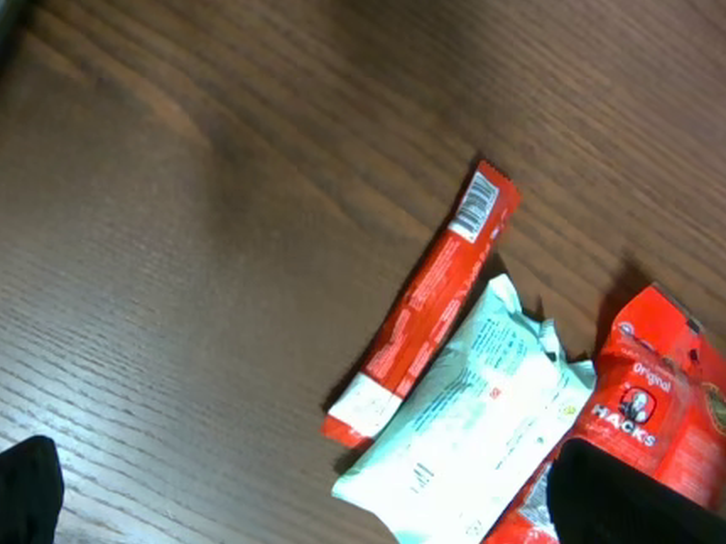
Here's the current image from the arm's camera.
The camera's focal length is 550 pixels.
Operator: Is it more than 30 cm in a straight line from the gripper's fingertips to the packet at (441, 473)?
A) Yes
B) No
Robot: B)
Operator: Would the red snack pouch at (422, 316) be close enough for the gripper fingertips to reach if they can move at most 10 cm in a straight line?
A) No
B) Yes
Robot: A)
